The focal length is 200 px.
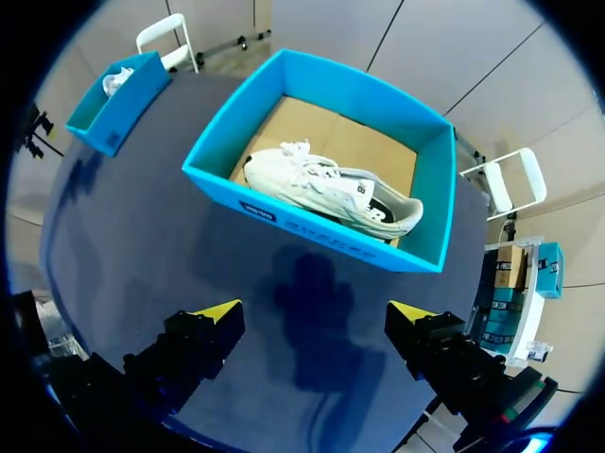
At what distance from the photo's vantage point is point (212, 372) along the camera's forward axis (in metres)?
0.061

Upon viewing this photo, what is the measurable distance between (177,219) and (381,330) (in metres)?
0.460

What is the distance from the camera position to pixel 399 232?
281 millimetres

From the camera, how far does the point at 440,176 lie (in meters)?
0.302

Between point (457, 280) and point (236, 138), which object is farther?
point (457, 280)

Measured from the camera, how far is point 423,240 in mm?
302

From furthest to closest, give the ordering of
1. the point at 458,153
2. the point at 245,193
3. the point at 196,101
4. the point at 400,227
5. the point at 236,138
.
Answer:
the point at 458,153 → the point at 196,101 → the point at 236,138 → the point at 400,227 → the point at 245,193

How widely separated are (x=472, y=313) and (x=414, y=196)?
1.275 m

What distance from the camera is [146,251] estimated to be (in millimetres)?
298

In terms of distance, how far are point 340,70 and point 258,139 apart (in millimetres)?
215

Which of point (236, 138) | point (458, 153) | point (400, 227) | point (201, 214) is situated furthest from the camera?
point (458, 153)

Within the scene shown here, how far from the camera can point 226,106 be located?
22.3 cm

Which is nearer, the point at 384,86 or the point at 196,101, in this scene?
the point at 384,86

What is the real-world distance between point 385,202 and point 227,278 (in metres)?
0.308

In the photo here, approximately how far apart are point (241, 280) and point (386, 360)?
1.111 feet

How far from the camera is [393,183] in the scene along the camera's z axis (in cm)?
39.4

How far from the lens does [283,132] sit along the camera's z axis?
372mm

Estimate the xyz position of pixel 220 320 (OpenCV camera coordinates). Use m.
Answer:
(-0.045, 0.042, 0.080)

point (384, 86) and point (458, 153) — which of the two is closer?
point (384, 86)

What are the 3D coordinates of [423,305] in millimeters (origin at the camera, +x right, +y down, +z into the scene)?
(235, 161, 371)

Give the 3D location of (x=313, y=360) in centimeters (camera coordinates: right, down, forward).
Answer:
(-0.5, 24.5, 32.1)

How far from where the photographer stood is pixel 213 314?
0.275 feet

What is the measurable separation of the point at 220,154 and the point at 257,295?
0.809ft
